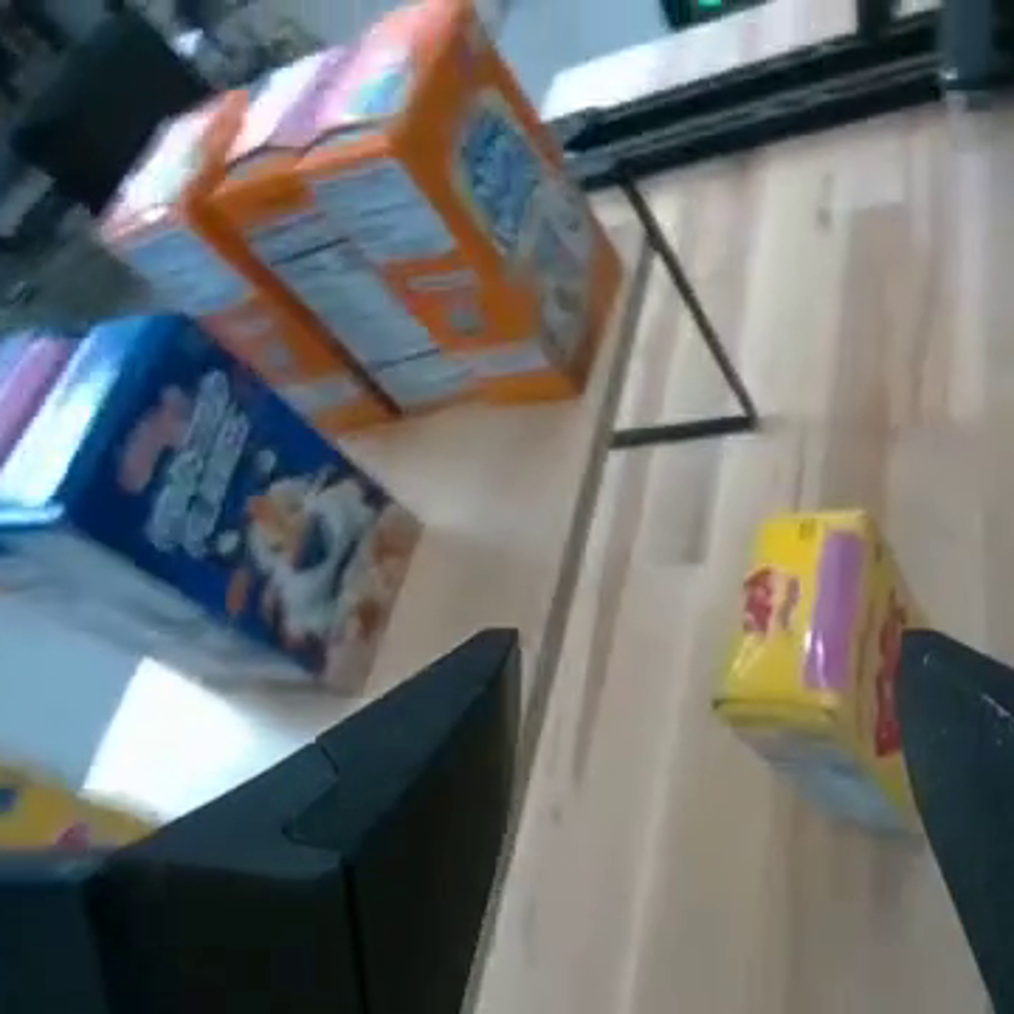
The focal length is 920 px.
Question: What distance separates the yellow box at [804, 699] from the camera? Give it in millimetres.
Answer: 269

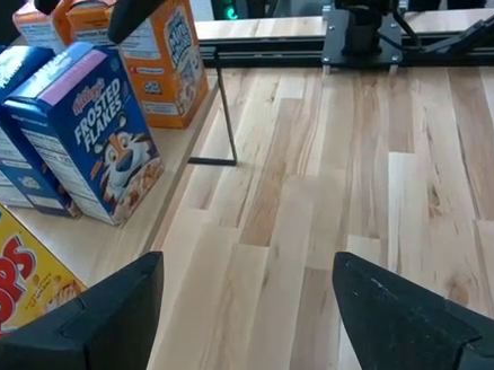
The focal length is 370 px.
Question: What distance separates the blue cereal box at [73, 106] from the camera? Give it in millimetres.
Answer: 229

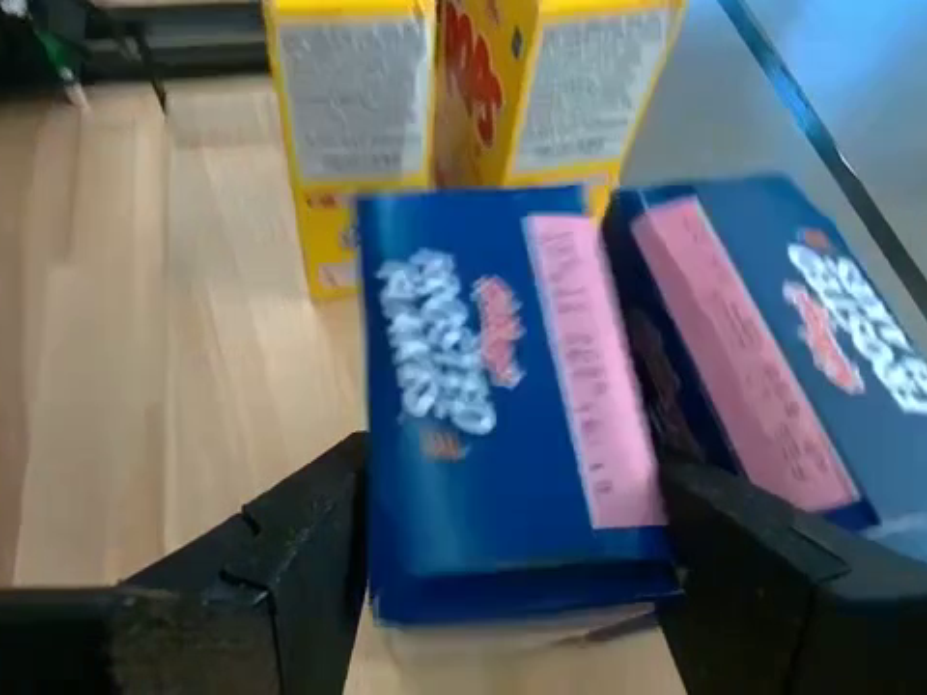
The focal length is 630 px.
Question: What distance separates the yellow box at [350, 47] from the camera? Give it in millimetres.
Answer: 144

